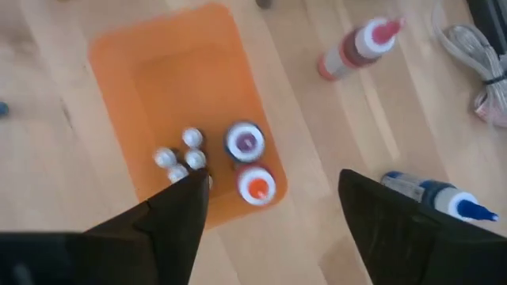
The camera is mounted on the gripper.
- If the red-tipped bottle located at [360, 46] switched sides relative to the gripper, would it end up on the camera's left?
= yes
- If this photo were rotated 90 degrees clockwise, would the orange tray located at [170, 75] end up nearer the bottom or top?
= top
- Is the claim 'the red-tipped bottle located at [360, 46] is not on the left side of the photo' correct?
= yes
